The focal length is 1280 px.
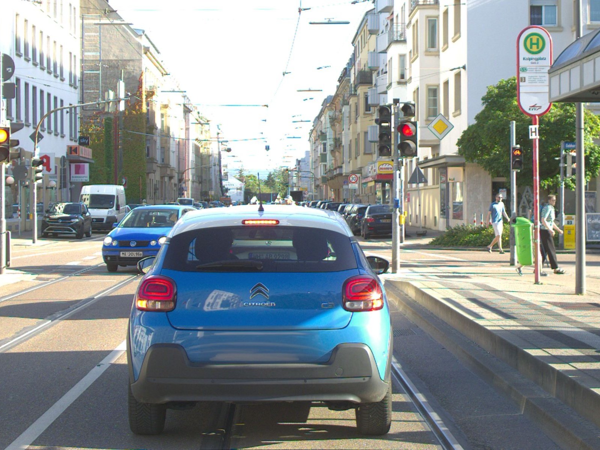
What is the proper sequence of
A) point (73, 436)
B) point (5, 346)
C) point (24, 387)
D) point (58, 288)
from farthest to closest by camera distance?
point (58, 288) → point (5, 346) → point (24, 387) → point (73, 436)

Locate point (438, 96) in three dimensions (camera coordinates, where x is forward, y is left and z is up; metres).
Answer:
(60.99, -6.55, 6.06)

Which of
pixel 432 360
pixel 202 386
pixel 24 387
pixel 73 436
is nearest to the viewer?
pixel 202 386

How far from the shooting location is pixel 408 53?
76.3m

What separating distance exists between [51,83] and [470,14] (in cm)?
2291

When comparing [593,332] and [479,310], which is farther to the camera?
[479,310]

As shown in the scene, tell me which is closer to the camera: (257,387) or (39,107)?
(257,387)

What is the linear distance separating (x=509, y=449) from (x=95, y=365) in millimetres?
5000

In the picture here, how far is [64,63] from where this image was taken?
2762 inches

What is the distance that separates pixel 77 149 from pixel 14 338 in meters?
61.1

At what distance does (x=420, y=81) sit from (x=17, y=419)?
2640 inches

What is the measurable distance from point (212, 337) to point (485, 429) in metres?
2.20

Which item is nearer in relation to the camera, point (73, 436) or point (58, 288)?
point (73, 436)

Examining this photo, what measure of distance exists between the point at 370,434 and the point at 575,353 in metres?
2.65

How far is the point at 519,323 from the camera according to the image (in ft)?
41.8

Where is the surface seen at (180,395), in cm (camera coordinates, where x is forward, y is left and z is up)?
(776, 72, -102)

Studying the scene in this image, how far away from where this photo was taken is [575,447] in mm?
7722

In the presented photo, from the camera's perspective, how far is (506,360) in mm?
11302

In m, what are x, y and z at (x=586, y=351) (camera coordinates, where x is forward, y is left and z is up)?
(10.29, -2.29, -1.00)

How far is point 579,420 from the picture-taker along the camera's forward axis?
27.0ft

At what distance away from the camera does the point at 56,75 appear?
6740 centimetres

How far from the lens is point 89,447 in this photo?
7.93m

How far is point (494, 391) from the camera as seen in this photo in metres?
10.3
